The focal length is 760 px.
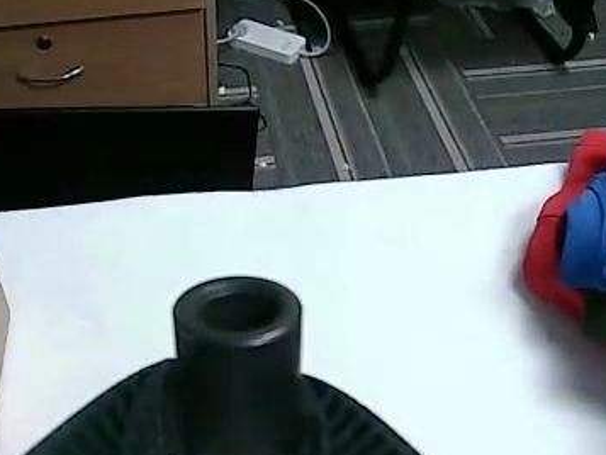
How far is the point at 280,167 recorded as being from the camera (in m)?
1.494

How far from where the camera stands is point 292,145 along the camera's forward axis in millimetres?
1544

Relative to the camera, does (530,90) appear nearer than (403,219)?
No

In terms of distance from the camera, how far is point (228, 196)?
44.1cm

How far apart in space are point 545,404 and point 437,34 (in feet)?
5.254

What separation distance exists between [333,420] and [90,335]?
27.6cm

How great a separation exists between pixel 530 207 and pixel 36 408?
287mm

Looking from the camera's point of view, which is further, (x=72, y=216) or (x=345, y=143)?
(x=345, y=143)

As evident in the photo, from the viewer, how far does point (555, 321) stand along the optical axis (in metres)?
0.387

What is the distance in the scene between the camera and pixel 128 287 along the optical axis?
39.5 cm

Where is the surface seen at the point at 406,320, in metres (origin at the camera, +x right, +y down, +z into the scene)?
(0.052, 0.046, 0.384)

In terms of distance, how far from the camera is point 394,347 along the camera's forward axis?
1.220 feet

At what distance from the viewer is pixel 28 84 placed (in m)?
1.267

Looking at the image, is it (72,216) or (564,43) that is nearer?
(72,216)

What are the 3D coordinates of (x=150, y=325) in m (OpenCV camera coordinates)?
(-0.077, 0.049, 0.380)

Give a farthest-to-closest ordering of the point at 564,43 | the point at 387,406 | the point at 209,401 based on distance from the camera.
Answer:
the point at 564,43, the point at 387,406, the point at 209,401

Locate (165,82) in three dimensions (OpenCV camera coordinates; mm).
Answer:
(-238, -250, 1329)

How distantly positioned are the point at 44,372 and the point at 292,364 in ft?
0.880

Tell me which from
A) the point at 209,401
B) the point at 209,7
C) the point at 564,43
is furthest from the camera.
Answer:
the point at 564,43

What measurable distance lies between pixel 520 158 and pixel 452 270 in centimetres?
121.5

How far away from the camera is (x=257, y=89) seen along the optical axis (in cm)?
167.2

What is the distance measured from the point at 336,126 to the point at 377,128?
84 millimetres

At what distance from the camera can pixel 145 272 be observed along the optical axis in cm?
40.3
